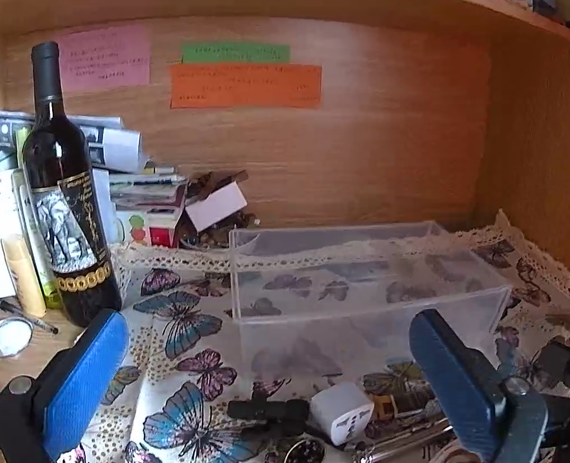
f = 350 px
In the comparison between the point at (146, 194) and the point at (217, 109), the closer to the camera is the point at (146, 194).
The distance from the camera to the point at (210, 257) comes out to 392 millimetres.
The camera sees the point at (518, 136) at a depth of 437 millimetres.
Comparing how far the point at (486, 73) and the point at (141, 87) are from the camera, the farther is the point at (486, 73).
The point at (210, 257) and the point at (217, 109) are 200 millimetres apart.
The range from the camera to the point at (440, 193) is 551 millimetres.
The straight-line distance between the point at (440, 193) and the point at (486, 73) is 234 millimetres.
